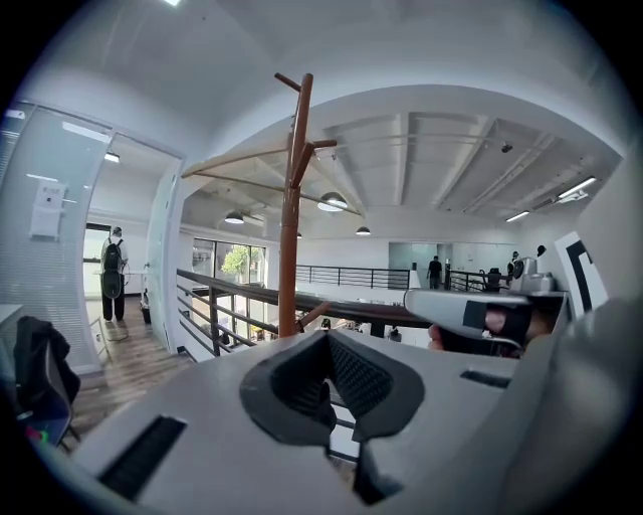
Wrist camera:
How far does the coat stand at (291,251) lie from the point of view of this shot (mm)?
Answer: Depth: 277mm.
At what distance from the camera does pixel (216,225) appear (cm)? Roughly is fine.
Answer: Its depth is about 413cm.
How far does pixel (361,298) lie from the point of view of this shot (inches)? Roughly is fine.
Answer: It's 225in away.
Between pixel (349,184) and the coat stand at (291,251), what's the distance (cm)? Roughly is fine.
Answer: Straight line: 445cm.
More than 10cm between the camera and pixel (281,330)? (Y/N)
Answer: Y
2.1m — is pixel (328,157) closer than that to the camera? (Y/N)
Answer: N
